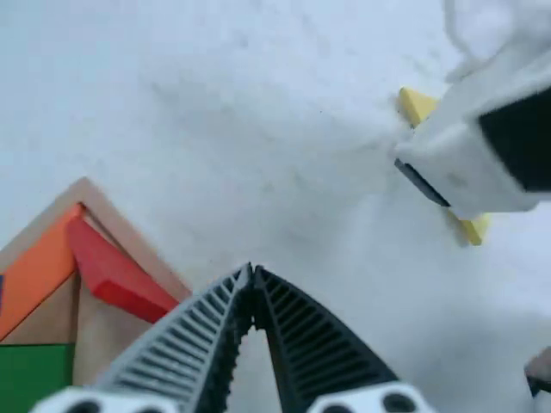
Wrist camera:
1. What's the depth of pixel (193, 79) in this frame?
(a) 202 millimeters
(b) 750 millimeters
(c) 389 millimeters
(a) 202 millimeters
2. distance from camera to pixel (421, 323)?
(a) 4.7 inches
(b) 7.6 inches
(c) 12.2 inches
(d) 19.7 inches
(b) 7.6 inches
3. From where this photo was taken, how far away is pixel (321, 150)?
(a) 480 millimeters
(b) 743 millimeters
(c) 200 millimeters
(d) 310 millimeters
(c) 200 millimeters
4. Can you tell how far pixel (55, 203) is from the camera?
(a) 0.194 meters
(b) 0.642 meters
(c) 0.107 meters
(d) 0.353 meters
(a) 0.194 meters
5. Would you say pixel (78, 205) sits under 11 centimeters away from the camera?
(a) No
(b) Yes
(a) No
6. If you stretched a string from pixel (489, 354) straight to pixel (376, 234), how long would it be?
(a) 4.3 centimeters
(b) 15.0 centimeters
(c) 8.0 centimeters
(c) 8.0 centimeters
